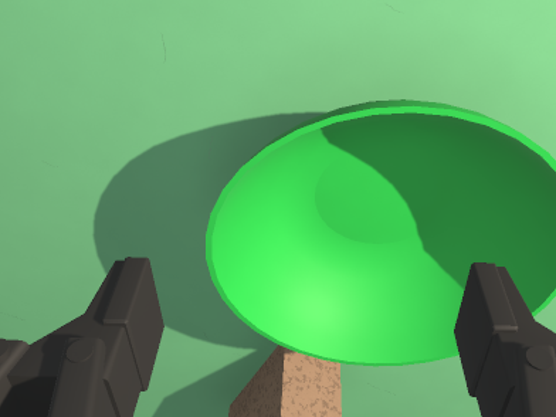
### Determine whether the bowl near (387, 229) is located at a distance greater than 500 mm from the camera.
No

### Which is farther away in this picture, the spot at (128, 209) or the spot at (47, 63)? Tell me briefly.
Farther: the spot at (128, 209)

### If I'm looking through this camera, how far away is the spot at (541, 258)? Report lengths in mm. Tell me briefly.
Somewhere near 278 mm.

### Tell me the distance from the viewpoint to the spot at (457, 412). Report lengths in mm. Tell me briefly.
It's 458 mm away.

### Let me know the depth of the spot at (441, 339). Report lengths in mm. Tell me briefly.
Looks like 320 mm.

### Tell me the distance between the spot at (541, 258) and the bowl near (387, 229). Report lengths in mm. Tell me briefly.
Looks like 82 mm.

